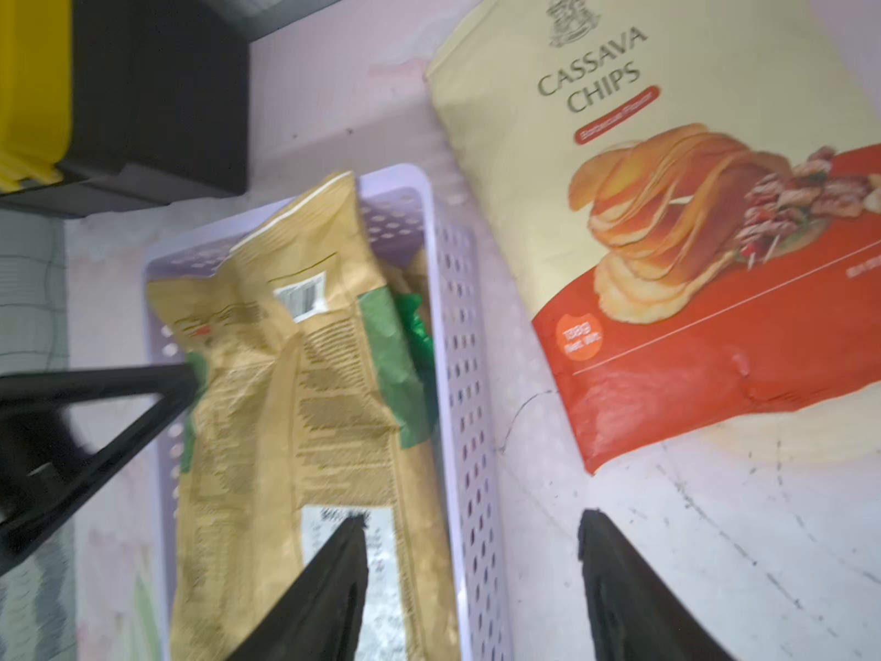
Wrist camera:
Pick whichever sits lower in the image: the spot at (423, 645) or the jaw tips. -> In the image, the spot at (423, 645) appears lower than the jaw tips.
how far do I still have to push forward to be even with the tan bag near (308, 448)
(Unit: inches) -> To be level with the tan bag near (308, 448), the gripper must still advance 4.1in.
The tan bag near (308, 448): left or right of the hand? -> The tan bag near (308, 448) lies to the gripper's left.
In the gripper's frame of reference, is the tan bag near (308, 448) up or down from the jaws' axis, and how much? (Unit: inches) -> The up/down offset of the tan bag near (308, 448) from the tool axis, in the end effector's frame, is 2.9in down.
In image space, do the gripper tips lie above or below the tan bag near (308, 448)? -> In the picture, the gripper tips are below the tan bag near (308, 448).
